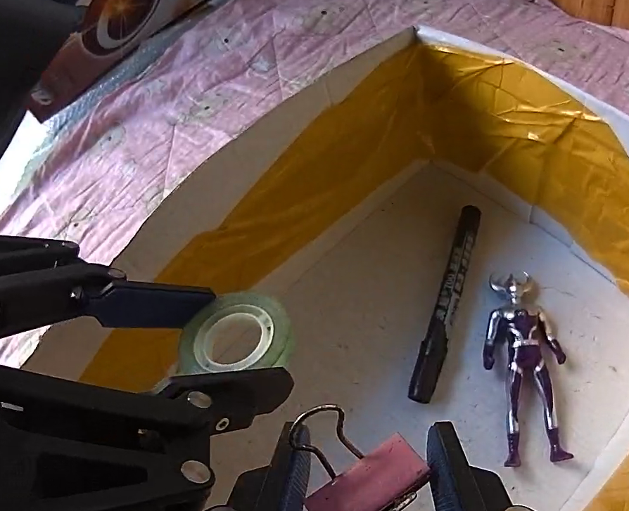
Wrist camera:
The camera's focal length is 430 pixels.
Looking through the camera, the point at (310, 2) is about 50 cm away.
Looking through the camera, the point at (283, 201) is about 25 cm away.
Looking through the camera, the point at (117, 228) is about 38 cm away.
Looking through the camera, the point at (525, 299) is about 24 cm away.
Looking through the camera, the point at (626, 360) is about 20 cm away.
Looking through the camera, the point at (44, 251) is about 15 cm away.
